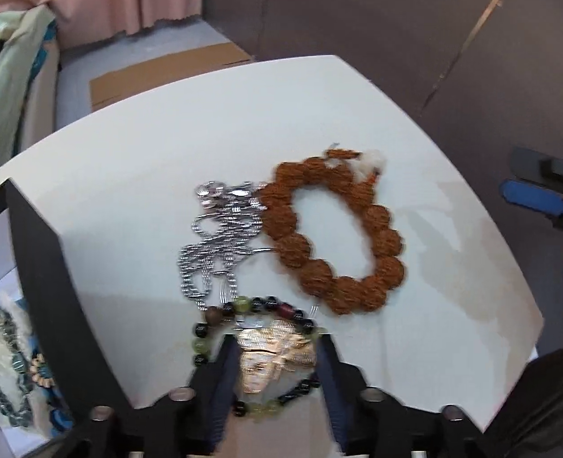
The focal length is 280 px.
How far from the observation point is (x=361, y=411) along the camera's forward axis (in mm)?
67

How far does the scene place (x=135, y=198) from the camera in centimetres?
14.8

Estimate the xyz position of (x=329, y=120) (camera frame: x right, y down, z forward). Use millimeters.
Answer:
(39, -89, 209)

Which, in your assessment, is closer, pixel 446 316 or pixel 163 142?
pixel 446 316

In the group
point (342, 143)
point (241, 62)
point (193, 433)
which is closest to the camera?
point (193, 433)

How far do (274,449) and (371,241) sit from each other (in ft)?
0.41

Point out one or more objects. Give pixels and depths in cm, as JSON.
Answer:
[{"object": "crumpled gold-foil pendant", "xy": [273, 354], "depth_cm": 11.7}, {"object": "open black box", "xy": [45, 300], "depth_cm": 7.3}]

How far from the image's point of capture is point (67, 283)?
0.11 meters

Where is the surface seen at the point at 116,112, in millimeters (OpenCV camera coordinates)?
(-130, -100, 181)

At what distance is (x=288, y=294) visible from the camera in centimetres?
13.7

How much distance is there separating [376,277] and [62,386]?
0.485 ft

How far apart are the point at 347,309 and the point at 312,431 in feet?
0.21

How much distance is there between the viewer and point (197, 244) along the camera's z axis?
142mm

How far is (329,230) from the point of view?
0.16 metres

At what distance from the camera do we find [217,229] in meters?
0.15

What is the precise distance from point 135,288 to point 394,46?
2.280 feet

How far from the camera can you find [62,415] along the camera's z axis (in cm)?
6.8

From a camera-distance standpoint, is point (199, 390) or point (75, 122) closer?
point (199, 390)
